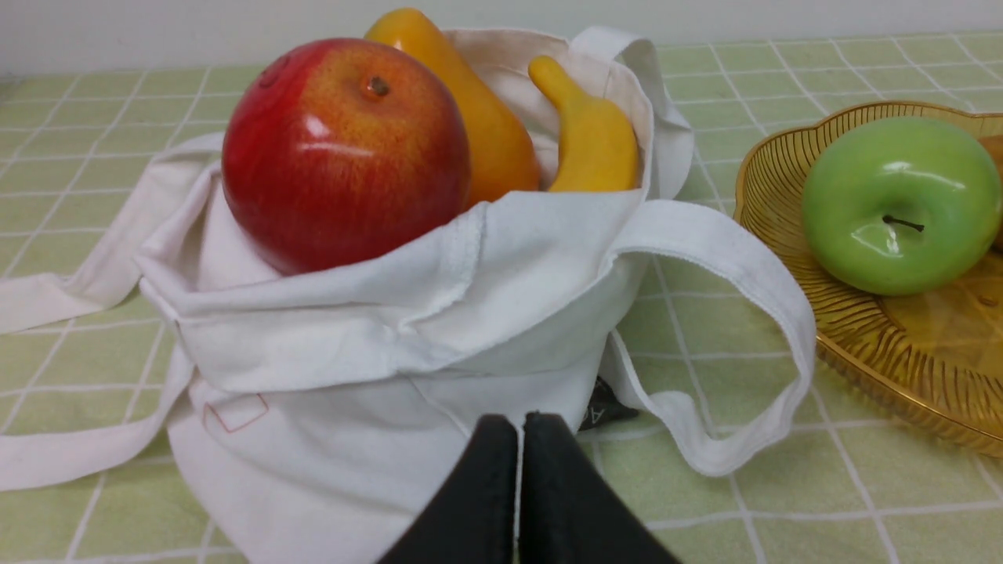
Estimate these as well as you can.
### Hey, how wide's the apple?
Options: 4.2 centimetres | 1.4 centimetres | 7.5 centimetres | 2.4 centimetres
7.5 centimetres

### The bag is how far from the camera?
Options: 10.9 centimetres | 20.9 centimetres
20.9 centimetres

